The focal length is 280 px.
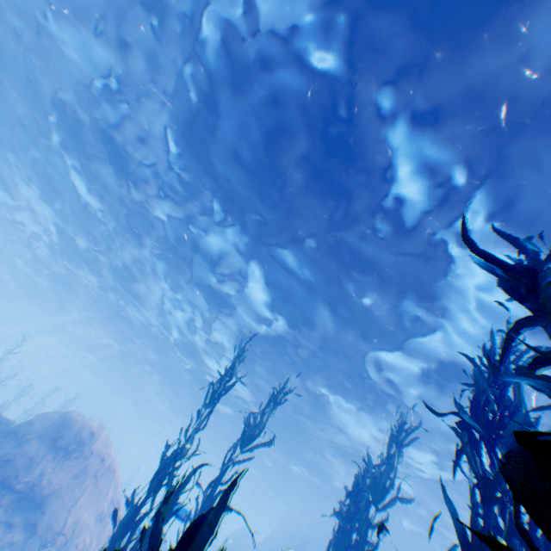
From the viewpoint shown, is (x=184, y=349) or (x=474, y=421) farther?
(x=184, y=349)

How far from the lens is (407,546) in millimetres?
22172

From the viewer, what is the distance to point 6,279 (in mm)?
35719

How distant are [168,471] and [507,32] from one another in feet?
37.9

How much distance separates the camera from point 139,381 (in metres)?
32.8

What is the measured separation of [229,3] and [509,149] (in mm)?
8271

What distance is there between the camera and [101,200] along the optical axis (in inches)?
620

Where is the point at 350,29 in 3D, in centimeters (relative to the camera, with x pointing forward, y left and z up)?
(673, -184, 600)

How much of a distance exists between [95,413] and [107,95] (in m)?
49.0

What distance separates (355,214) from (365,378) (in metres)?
8.44

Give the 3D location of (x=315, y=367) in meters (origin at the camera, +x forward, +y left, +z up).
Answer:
(14.90, -2.16, -4.96)

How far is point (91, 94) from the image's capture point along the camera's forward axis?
11.7 meters

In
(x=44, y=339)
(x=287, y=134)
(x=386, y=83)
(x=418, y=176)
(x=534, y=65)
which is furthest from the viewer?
(x=44, y=339)

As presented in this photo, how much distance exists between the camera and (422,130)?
7156mm

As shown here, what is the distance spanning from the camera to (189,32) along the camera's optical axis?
8516mm

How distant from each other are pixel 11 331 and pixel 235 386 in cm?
6293

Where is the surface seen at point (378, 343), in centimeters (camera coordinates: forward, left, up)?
(1188, -443, -295)

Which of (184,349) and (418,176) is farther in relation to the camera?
(184,349)

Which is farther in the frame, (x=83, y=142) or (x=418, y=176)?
(x=83, y=142)

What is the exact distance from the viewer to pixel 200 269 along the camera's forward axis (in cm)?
1493

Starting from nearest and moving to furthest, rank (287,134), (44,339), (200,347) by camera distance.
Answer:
(287,134) < (200,347) < (44,339)

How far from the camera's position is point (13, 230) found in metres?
24.9

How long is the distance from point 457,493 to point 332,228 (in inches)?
657
